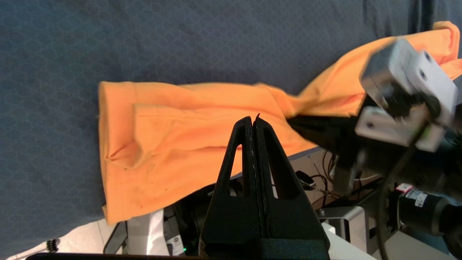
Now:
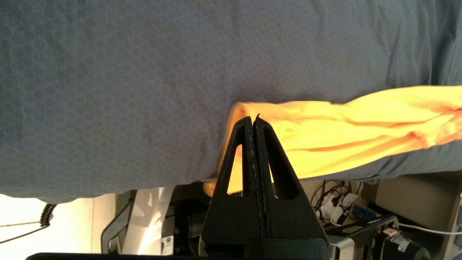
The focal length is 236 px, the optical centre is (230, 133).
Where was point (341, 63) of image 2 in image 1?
[294, 14]
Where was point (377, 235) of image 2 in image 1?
[390, 193]
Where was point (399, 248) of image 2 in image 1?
[416, 204]
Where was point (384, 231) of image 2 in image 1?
[397, 187]
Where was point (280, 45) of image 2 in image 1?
[196, 13]
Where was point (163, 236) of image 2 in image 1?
[168, 238]
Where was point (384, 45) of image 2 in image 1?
out of view
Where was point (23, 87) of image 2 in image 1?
out of view
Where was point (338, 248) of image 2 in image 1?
[346, 220]
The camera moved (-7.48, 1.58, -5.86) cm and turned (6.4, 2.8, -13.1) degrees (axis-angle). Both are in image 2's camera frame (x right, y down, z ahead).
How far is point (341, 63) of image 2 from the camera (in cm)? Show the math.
Same point in image 1: (294, 14)
Lens distortion: small
Without the rotation = (294, 14) rotated by (-6.4, -2.8, 13.1) degrees = (300, 62)
Disparity in x = 300 - 341 = -41 px
Pixels from centre = 300 - 230 = 70 px
Depth = (focal length · move right - pixels from centre · move ahead) / disparity = (236 · (-7.48) - 70 · (-5.86)) / (-41) = (-1765.28 - (-410.2)) / (-41) = -1355.08 / (-41) = 33.1 cm
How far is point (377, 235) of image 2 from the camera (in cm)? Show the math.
Same point in image 1: (390, 193)
Lens distortion: small
Without the rotation = (390, 193) rotated by (-6.4, -2.8, 13.1) degrees = (359, 254)
Disparity in y = 254 - 235 = 19 px
Pixels from centre = 254 - 133 = 121 px
Depth = (focal length · move down - pixels from centre · move ahead) / disparity = (236 · 1.58 - 121 · (-5.86)) / 19 = (372.88 - (-709.06)) / 19 = 1081.94 / 19 = 56.9 cm
